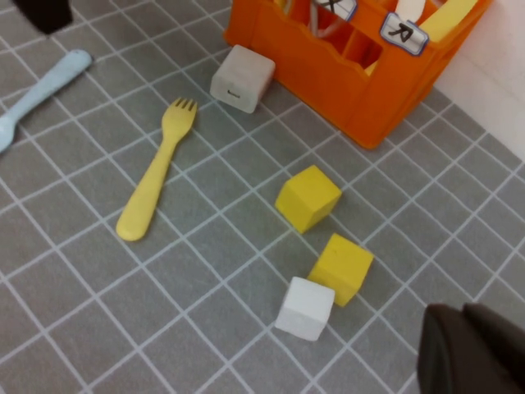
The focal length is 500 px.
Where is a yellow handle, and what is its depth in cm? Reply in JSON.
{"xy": [135, 217], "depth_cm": 38.8}
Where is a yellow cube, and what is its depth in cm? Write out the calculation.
Location: (308, 196)
Opposite edges: (286, 218), (328, 177)
Apparent span = √((328 − 286)² + (218 − 177)²) = 59 px
True span ≈ 4.9 cm
Distance = focal length × true span / apparent span = 500 × 4.9 / 59 = 41.5 cm
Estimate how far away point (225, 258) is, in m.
0.394
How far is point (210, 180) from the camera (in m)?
0.430
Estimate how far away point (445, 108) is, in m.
0.555
